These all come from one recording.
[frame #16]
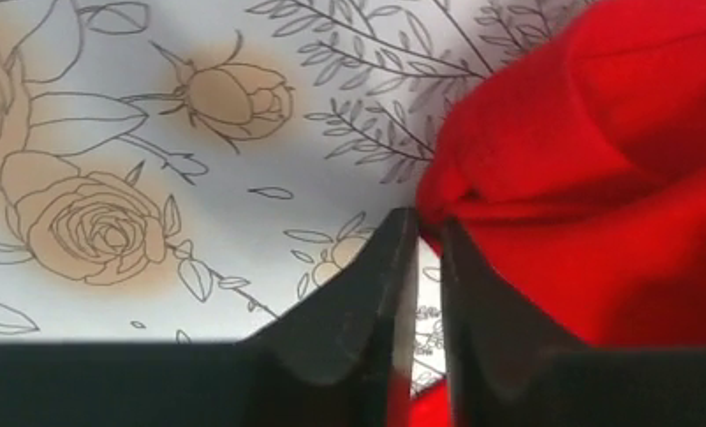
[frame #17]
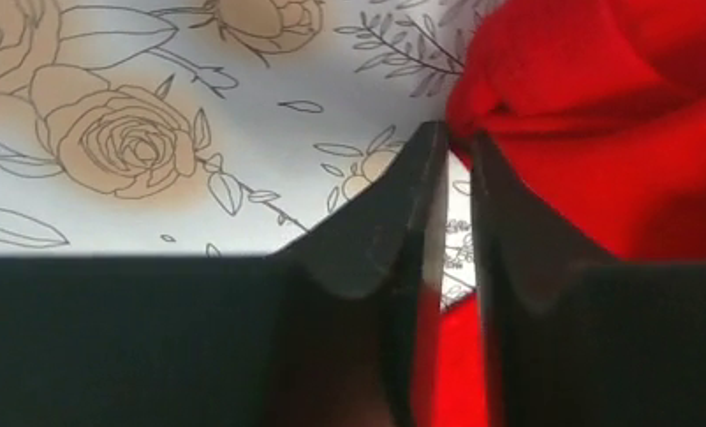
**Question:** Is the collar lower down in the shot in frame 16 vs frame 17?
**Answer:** Yes.

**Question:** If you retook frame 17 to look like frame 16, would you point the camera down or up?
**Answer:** Up.

